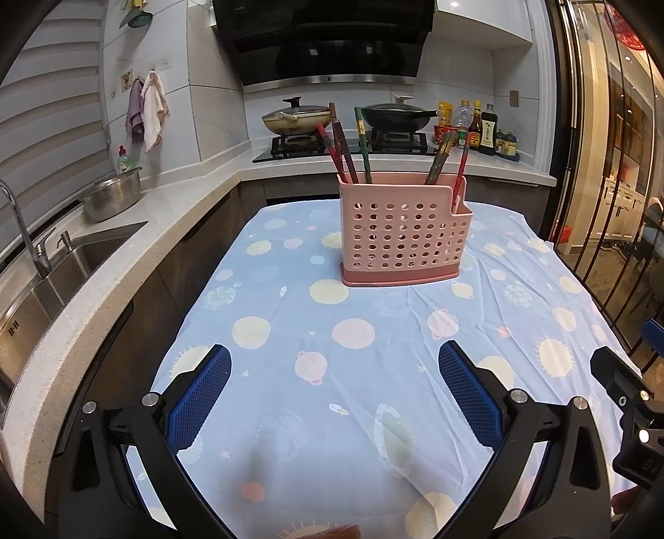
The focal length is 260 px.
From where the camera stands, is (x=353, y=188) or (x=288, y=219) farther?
(x=288, y=219)

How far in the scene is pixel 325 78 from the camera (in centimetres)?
101.6

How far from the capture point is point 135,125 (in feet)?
1.982

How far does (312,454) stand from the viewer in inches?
6.98

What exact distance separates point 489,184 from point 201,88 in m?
1.155

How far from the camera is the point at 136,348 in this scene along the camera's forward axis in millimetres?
331

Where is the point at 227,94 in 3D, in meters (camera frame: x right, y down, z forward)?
(-0.488, -0.813, 0.911)

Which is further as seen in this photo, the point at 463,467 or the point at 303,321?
the point at 303,321

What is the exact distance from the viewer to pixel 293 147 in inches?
38.59

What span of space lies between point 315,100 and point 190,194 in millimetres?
900

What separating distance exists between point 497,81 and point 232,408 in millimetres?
1782

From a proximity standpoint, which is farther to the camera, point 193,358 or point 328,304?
point 328,304

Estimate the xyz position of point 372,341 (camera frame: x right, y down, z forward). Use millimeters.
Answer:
(45, 81, 279)

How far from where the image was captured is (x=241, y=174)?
80.0 cm

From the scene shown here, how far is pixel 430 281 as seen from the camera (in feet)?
1.174

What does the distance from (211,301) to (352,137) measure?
1198 millimetres

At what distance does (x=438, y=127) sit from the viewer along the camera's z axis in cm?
107.7

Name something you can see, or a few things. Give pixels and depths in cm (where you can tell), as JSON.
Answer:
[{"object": "pink perforated holder", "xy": [405, 236], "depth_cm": 31.7}, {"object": "sink", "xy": [62, 265]}, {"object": "steel bowl", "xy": [112, 197]}]
